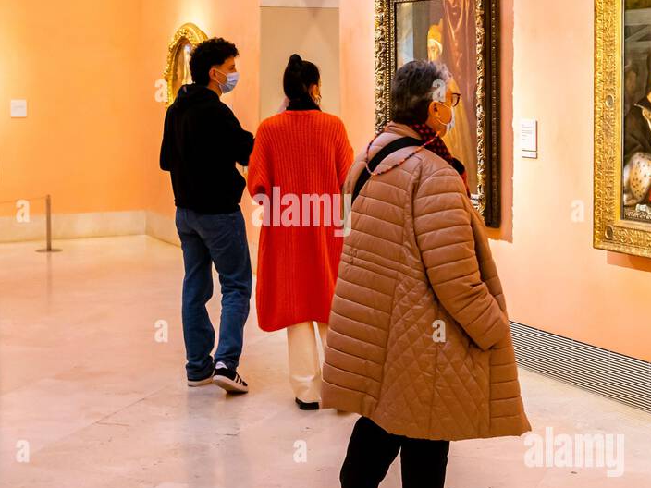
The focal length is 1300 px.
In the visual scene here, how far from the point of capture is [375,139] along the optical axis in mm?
5415

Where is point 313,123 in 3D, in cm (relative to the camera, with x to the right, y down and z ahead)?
(-8, -75, 812)

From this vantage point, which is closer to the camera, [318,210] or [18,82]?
[318,210]

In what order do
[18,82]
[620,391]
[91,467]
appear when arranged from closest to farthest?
[91,467]
[620,391]
[18,82]

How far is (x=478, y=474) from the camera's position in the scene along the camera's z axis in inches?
277

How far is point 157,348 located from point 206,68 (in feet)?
8.88

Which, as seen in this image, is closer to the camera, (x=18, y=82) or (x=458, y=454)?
(x=458, y=454)

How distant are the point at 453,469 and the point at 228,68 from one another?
320cm

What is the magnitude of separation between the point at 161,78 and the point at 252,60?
11.9 feet

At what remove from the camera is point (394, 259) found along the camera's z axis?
17.3 feet

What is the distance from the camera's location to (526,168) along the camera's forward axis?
9.60 metres

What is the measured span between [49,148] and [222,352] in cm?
973

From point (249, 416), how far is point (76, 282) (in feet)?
20.3

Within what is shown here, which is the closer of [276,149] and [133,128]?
[276,149]

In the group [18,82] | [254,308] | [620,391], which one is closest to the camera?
[620,391]

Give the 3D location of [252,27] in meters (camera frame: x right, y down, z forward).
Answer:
(-0.80, -2.38, 14.30)

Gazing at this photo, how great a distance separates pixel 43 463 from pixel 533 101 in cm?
441

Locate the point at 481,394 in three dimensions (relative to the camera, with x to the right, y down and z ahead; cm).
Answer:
(63, 61, 529)

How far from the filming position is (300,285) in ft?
27.0

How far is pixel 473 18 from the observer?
32.4 feet

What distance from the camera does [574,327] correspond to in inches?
360

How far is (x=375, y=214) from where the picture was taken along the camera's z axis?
5.32 m

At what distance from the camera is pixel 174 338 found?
1086cm
